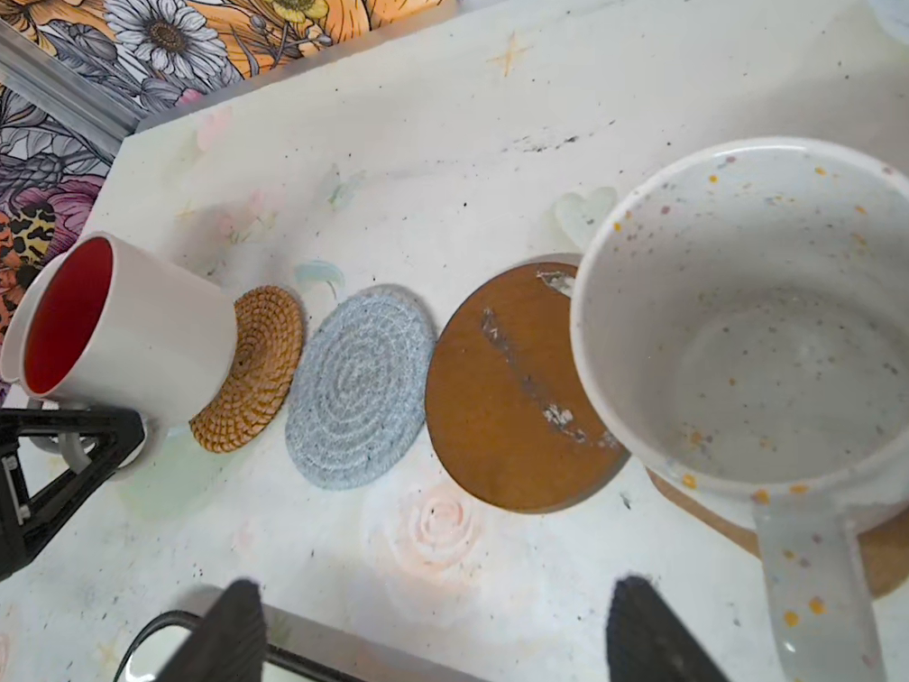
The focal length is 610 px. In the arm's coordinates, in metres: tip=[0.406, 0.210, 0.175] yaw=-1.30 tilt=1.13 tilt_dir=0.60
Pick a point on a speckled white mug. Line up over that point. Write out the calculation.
Speckled white mug: pixel (779, 291)
Spot straight below the gripper: (692, 642)
Error right in the image: about 0.059 m
Error up in the image: about 0.101 m
Image right, in the arm's axes = (cos(yaw), sin(yaw)) = (cos(-1.30), sin(-1.30)) = (0.267, -0.964)
Image up, in the arm's axes = (-sin(yaw), cos(yaw)) = (0.964, 0.267)
Move = error right * image right + error up * image up = 0.059 * (0.267, -0.964) + 0.101 * (0.964, 0.267) = (0.113, -0.030) m
Target = tip + move = (0.406, 0.210) + (0.113, -0.030) = (0.519, 0.180) m
Length of the move = sqrt(0.113^2 + (-0.030)^2) = 0.117 m
Lined up before the move (within 0.02 m)? 0.117 >= 0.02, so no
